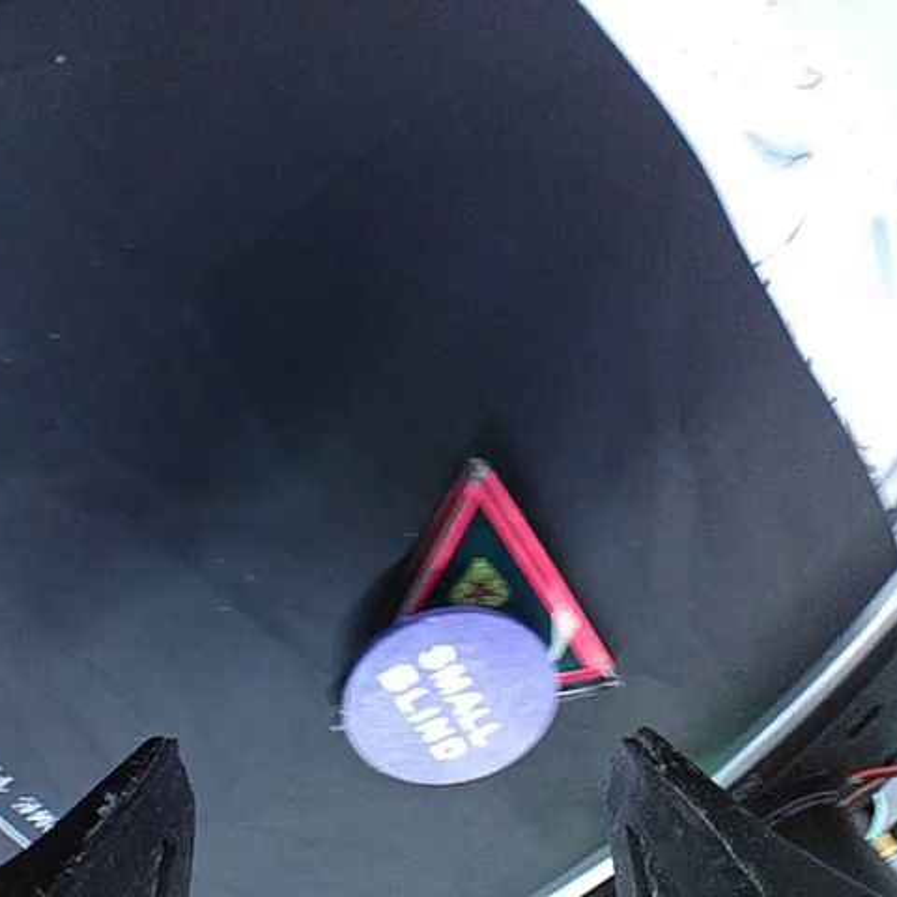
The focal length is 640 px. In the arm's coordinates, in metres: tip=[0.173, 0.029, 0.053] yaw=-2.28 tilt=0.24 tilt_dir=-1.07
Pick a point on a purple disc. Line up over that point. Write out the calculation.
Purple disc: at (449, 696)
Where the gripper would land: (386, 669)
Gap right in the image ≈ 0.013 m
Gap up in the image ≈ -0.007 m
Image right, in the arm's axes = (cos(yaw), sin(yaw)) = (cos(-2.28), sin(-2.28)) = (-0.651, -0.759)
Image up, in the arm's axes = (-sin(yaw), cos(yaw)) = (0.759, -0.651)
Move = gap right × image right + gap up × image up = 0.013 × (-0.651, -0.759) + (-0.007) × (0.759, -0.651) = (-0.014, -0.005) m
New position = tip + move = (0.173, 0.029) + (-0.014, -0.005) = (0.159, 0.024) m
Length of the move = √((-0.014)² + (-0.005)²) = 0.015 m
Lined up before moving (within 0.02 m)? 0.015 < 0.02, so yes
